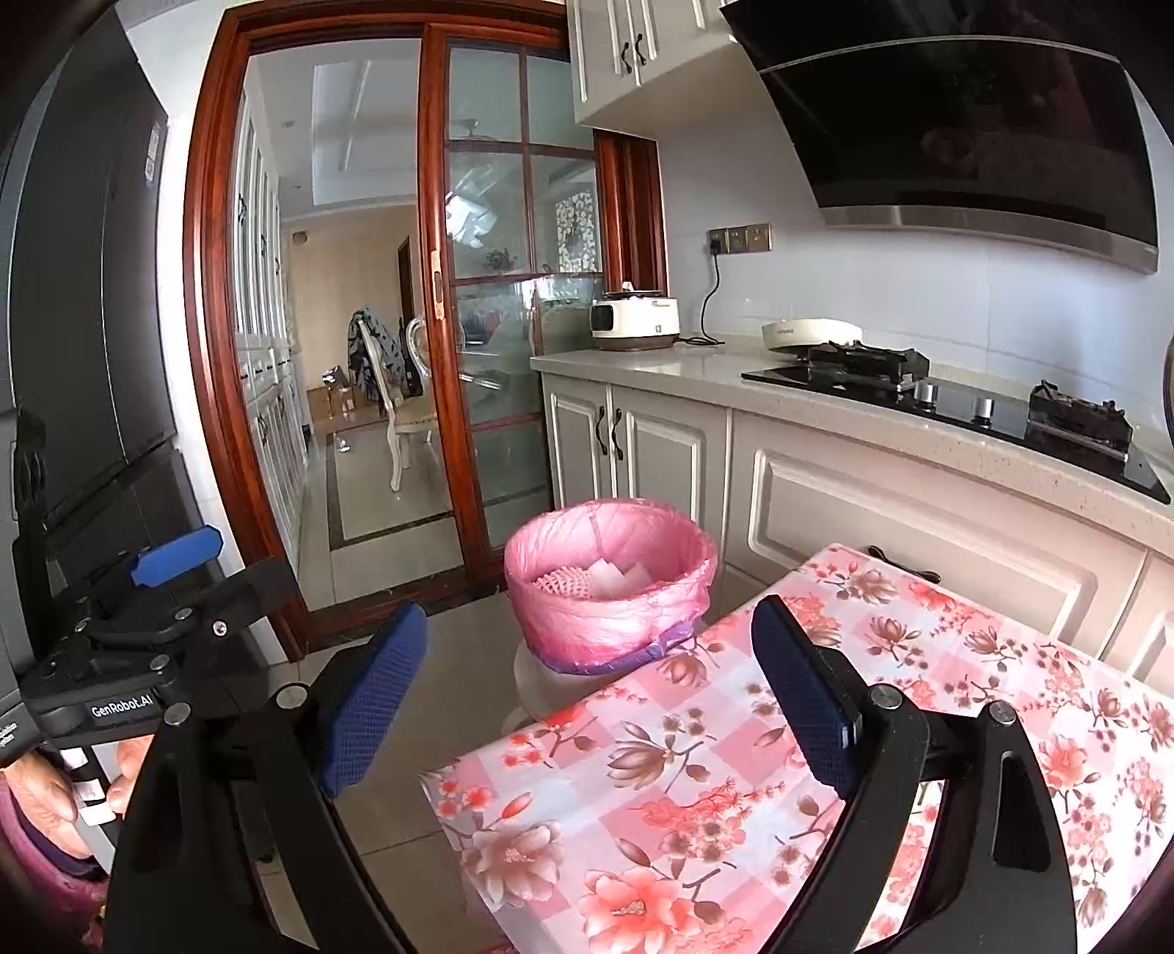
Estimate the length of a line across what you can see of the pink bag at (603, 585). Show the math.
Physical size ~ 22.3 cm
Opposite edges: (510, 600), (716, 568)
Size in pixels = sqrt((716 - 510)**2 + (600 - 568)**2) = 208 px
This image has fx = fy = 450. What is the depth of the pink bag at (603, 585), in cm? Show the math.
Depth = focal length * physical size / size in pixels = 450 * 22.3 / 208 = 48.2 cm
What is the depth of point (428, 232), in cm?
117.3
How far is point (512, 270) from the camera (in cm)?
141.9
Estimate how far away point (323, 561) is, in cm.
183.6
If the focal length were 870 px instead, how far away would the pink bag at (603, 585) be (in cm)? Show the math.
Depth = focal length * physical size / size in pixels = 870 * 22.3 / 208 = 93.3 cm
